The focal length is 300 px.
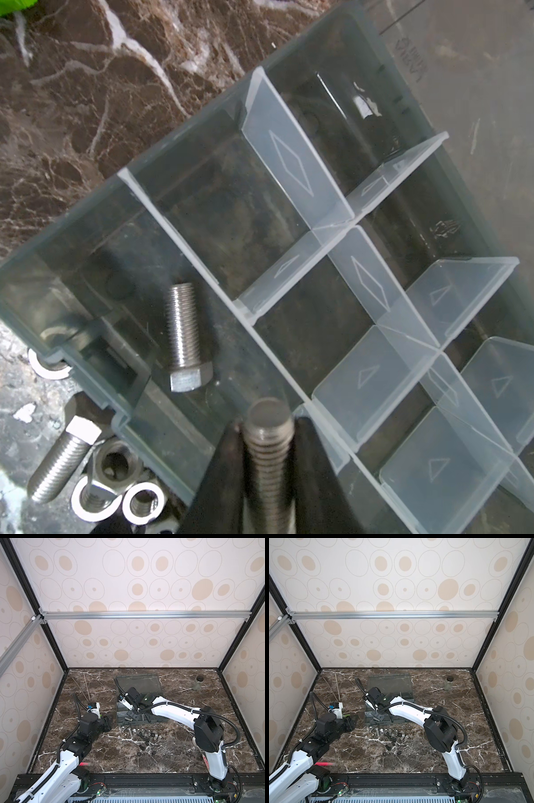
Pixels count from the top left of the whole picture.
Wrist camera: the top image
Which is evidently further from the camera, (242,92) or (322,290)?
(322,290)

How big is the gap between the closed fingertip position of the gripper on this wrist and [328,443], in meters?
0.062

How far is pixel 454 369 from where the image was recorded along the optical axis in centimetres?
14.9

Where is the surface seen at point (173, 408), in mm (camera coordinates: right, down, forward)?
(-53, 75, 172)

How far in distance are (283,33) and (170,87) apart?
7.6cm

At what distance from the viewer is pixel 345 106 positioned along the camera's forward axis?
0.613ft

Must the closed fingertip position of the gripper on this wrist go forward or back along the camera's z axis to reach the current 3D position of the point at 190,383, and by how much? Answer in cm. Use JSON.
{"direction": "forward", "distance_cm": 5.3}

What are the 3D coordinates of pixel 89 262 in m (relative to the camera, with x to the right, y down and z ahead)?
(-0.093, -0.002, 0.159)

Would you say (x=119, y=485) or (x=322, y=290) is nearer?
(x=119, y=485)

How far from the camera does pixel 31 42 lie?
15.2 centimetres

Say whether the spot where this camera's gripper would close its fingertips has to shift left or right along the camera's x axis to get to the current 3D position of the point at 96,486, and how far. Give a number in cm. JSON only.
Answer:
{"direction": "left", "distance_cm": 8.1}

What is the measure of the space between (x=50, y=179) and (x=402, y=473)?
0.257 m

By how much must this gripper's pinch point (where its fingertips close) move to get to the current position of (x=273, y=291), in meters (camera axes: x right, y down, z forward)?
(0.003, -0.040, 0.034)

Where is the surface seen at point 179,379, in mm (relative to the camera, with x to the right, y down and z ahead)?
(-43, 51, 147)

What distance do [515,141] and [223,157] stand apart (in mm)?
222

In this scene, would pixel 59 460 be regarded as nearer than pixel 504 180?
Yes

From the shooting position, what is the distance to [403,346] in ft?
0.530

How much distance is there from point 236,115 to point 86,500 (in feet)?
0.657

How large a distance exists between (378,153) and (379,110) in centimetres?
2.7

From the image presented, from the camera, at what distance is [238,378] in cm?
17.8

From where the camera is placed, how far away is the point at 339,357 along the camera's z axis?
0.193 meters

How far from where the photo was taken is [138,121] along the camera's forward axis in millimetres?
164

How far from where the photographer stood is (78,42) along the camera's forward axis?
6.17 inches

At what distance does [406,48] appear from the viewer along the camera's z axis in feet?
0.659

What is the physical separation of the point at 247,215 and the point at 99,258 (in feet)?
0.272

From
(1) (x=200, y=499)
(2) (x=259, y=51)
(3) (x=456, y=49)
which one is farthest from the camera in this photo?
(3) (x=456, y=49)

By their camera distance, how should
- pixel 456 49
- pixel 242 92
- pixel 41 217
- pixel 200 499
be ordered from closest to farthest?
pixel 200 499 → pixel 242 92 → pixel 41 217 → pixel 456 49
